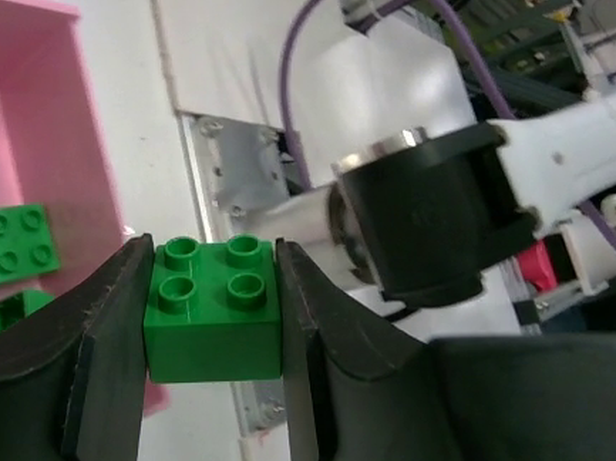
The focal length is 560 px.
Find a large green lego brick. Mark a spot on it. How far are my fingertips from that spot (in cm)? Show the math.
Where the fingertips would meet: pixel (214, 252), depth ~ 14.9 cm
Large green lego brick: pixel (211, 320), depth ~ 12.2 cm
Ahead = object depth - fingertip depth = 12.2 - 14.9 = -2.7 cm
Right of the fingertips ~ 0.0 cm
Down from the fingertips ~ 1.2 cm
Straight-line distance = sqrt(ahead**2 + right**2 + down**2) = sqrt((-2.7)**2 + 0.0**2 + 1.2**2) = 3.0 cm
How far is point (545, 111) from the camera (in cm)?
254.3
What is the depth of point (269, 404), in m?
0.336
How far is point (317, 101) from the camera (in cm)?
50.3
